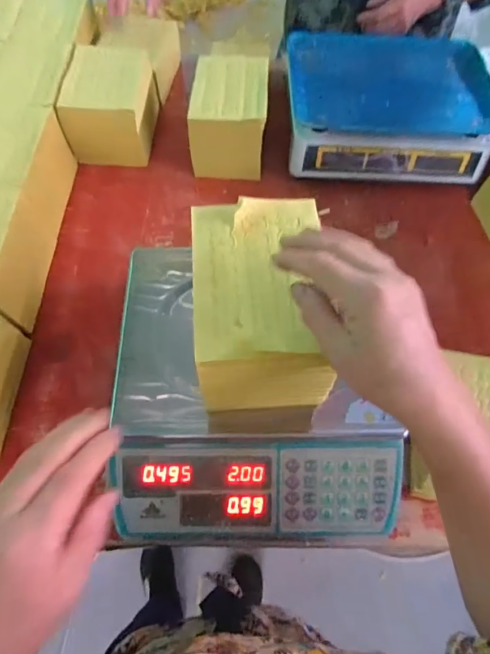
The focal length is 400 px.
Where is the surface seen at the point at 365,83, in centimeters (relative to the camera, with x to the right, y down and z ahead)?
(19.2, -38.7, 64.3)

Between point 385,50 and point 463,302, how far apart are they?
0.458 m

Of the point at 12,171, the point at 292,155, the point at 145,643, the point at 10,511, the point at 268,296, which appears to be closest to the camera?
the point at 10,511

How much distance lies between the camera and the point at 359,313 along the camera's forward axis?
250 mm

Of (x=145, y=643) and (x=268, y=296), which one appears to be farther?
(x=145, y=643)

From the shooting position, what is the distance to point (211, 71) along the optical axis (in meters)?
0.636

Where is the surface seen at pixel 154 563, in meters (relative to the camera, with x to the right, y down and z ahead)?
(-0.254, 0.665, 1.117)

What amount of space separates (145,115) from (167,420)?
510 millimetres

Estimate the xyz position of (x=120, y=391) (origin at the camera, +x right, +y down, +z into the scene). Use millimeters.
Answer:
(-127, 66, 407)

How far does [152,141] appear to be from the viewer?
71.2cm

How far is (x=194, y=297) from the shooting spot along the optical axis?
1.101ft

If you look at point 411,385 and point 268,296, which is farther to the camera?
point 268,296

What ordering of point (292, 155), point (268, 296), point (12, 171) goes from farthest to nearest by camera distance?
1. point (292, 155)
2. point (12, 171)
3. point (268, 296)

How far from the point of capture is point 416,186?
2.244 feet

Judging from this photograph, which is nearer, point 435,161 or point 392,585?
point 435,161

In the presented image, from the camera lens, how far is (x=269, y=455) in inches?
15.98

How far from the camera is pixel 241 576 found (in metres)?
1.126

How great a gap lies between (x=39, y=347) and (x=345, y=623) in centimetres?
111.4

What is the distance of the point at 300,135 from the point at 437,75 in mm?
261

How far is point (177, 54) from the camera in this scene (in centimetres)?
77.6

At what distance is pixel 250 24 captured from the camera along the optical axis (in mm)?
2240

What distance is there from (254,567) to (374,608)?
0.342 meters

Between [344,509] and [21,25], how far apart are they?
34.97 inches
